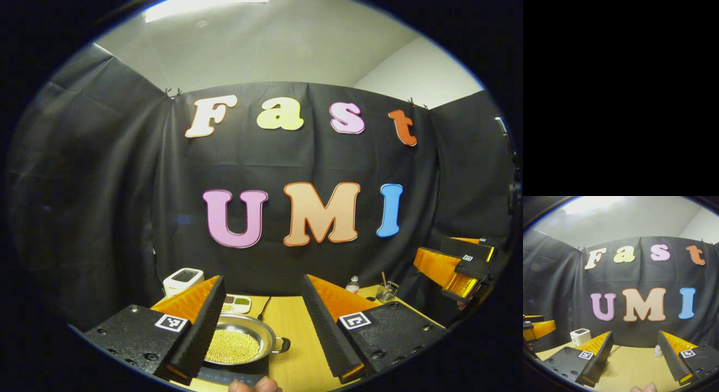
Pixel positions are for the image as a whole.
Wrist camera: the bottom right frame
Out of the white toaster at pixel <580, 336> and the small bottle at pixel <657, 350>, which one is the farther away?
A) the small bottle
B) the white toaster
B
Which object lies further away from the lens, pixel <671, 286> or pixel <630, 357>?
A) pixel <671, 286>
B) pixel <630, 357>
A
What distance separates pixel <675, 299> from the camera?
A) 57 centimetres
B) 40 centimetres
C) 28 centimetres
A
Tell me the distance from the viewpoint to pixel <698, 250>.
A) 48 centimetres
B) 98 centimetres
A
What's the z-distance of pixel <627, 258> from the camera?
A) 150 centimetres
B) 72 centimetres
B
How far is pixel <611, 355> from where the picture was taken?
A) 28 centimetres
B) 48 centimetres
B
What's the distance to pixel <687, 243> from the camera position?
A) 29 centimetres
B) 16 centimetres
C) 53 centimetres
C
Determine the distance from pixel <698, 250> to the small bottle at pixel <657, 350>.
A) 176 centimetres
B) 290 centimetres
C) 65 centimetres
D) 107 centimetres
D
